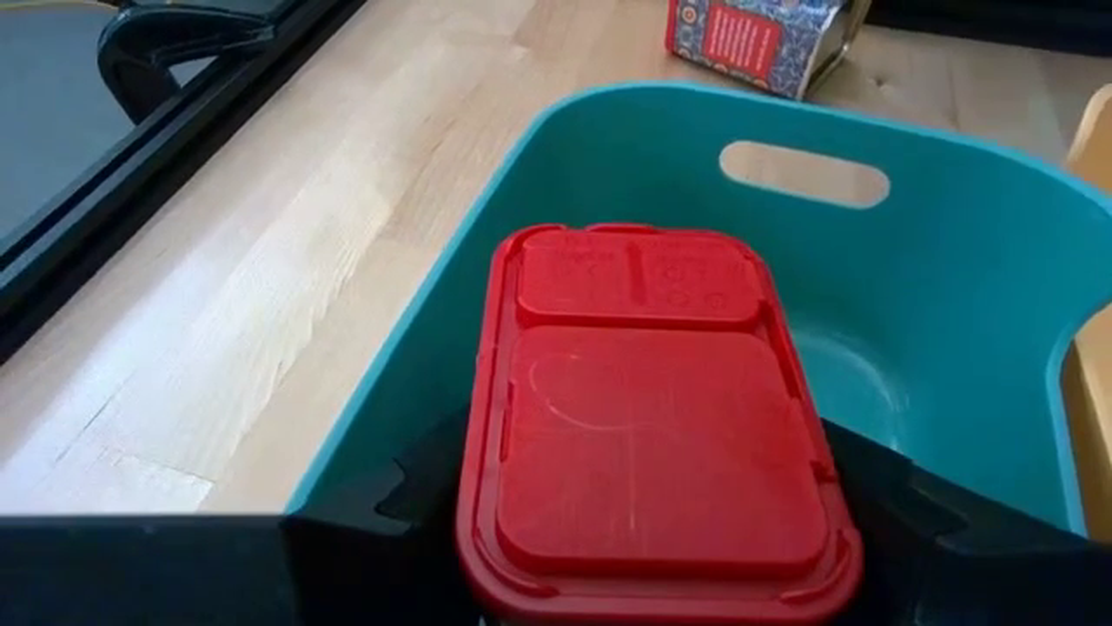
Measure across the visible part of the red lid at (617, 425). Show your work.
Actual span ≈ 4.6 cm
Edge pixels: (469, 425), (819, 425)
Span in pixels = 819 − 469 = 350 px
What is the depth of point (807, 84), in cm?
27.0
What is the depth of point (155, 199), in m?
0.25
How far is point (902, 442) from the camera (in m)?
0.18
